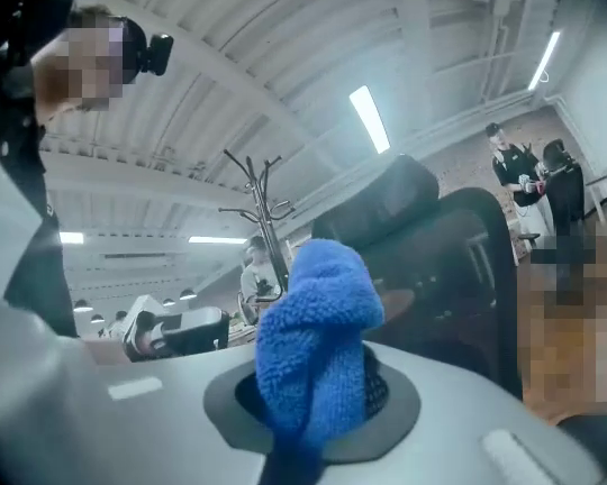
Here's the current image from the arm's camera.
Quick one: depth of the surface at <373, 130> in cm? Round it. Digits only.

153

Give me the range from the camera to the cloth at <316, 337>. Give it in cm. Round it. Digits only.

6

Report the point-to-point distance between the cloth at <316, 337> and the surface at <417, 265>. Give it in cm. Round it. Digits only.

31

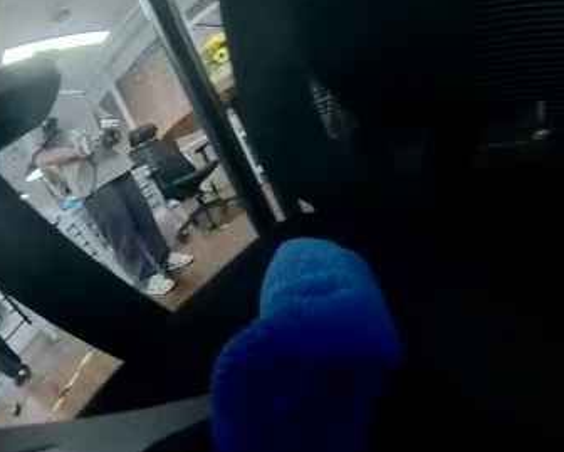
Quick one: depth of the surface at <192, 140> in cm? Round it. Digits only.

263

Give me the range from the camera to the surface at <247, 293>. Give it in cm. Round it. Digits only.

19

Report the point-to-point distance between the surface at <289, 57> and the surface at <240, 276>. Give it in cm. Round it. Digits only.

17

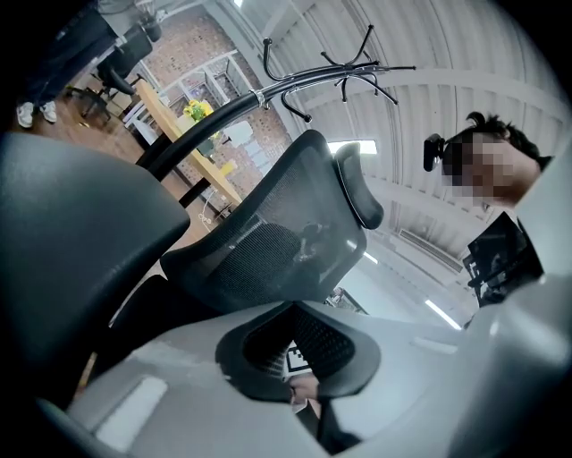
Quick one: depth of the surface at <306, 119> in cm? Round it. Digits only.

28

Give me the range from the camera to the backrest at <267, 250>. Give it in cm. Round it. Digits only.

30

Report the point-to-point distance between the backrest at <267, 250> and the surface at <290, 237>. Give it in cm. Round it. Digits only.

7

